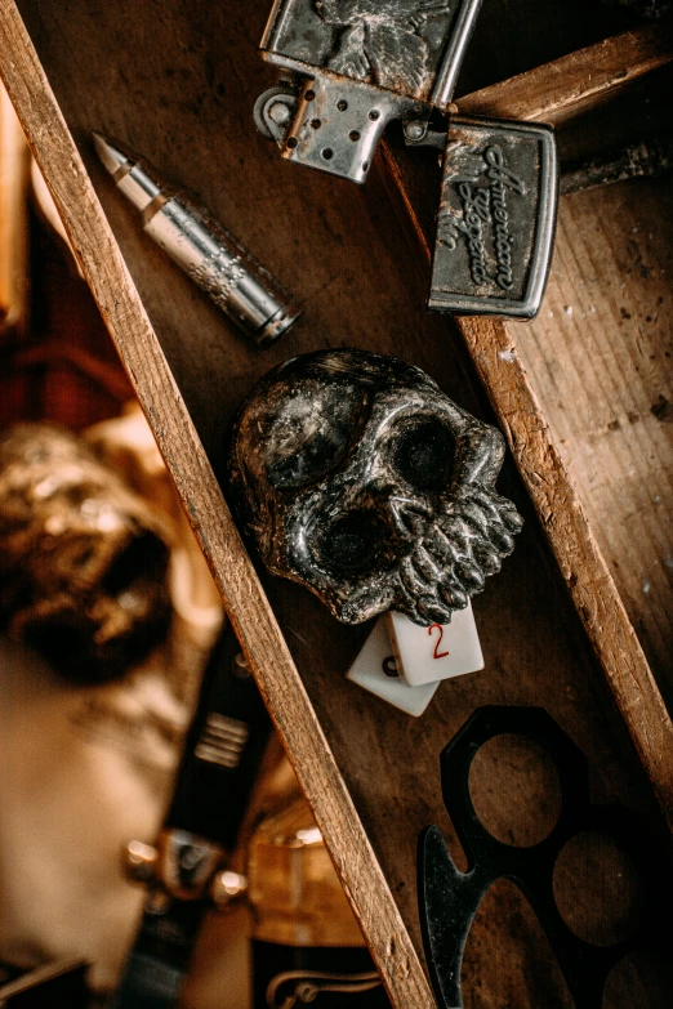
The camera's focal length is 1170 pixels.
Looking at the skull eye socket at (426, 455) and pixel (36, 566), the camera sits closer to the skull eye socket at (426, 455).
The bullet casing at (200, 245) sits 0.236 m from the camera.
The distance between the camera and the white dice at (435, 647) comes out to 0.229 m.
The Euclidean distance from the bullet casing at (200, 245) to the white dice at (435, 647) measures 0.094 m.
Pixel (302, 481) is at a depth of 0.216 m.
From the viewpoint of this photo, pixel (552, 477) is 0.222 m away.
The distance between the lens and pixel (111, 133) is 0.248 m.
